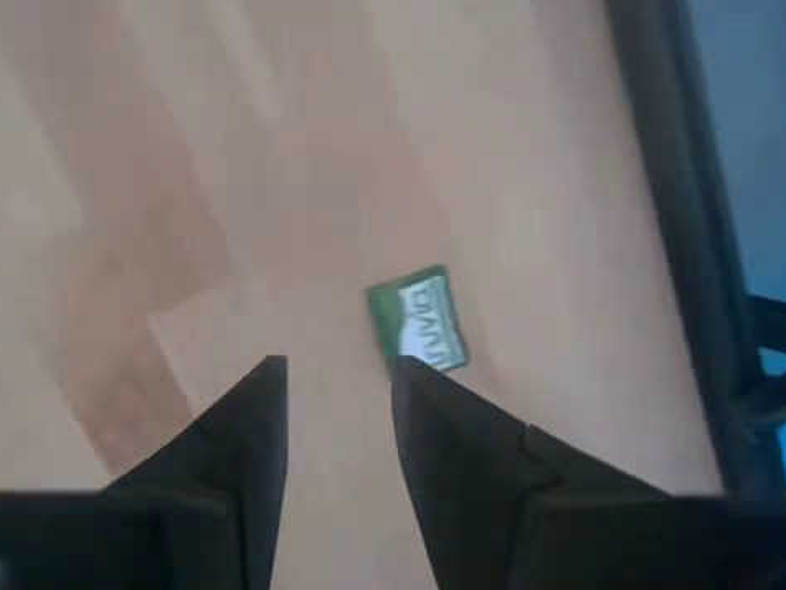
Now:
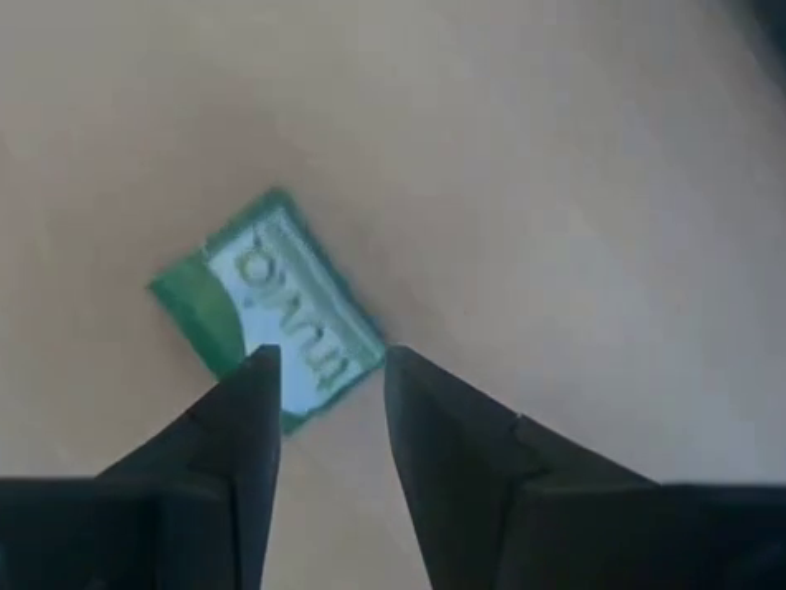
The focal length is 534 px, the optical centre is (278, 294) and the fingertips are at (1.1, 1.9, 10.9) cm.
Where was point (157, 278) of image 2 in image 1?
[373, 287]
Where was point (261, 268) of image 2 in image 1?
[424, 300]
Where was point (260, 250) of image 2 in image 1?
[425, 292]
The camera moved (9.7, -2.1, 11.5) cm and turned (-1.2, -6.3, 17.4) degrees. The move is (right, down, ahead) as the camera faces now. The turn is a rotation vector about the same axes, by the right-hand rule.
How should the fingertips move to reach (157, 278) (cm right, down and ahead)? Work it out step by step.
Same point in image 1: (373, 287)
Lens distortion: small
Without the rotation = (373, 287) rotated by (1.2, 6.3, -17.4) degrees = (426, 238)
Disparity in x = 426 - 157 = 269 px
Pixels from centre = 426 - 278 = 148 px
Depth = (focal length * move right - pixels from centre * move ahead) / disparity = (534 * 9.7 - 148 * 11.5) / 269 = (5179.8 - 1702) / 269 = 3477.8 / 269 = 12.9 cm
Right of the camera = (x - centre x) * depth / focal length = (157 - 278) * 12.9 / 534 = -2.9 cm
Down from the camera = (y - centre y) * depth / focal length = (278 - 294) * 12.9 / 534 = -0.4 cm
Offset = (right, down, depth) - fingertips = (-2.9, -0.4, 12.9) - (1.1, 1.9, 10.9) = (-4.0, -2.3, 2.0) cm
Would the fingertips close on that exact spot? no
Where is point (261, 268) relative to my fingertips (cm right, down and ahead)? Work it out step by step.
Same point in image 1: (424, 300)
Lens distortion: small
Without the rotation = (424, 300) rotated by (1.2, 6.3, -17.4) degrees = (482, 234)
Disparity in x = 482 - 261 = 221 px
Pixels from centre = 482 - 278 = 204 px
Depth = (focal length * move right - pixels from centre * move ahead) / disparity = (534 * 9.7 - 204 * 11.5) / 221 = (5179.8 - 2346) / 221 = 2833.8 / 221 = 12.8 cm
Right of the camera = (x - centre x) * depth / focal length = (261 - 278) * 12.8 / 534 = -0.4 cm
Down from the camera = (y - centre y) * depth / focal length = (268 - 294) * 12.8 / 534 = -0.6 cm
Offset = (right, down, depth) - fingertips = (-0.4, -0.6, 12.8) - (1.1, 1.9, 10.9) = (-1.5, -2.5, 1.9) cm
Would the fingertips close on that exact spot? no
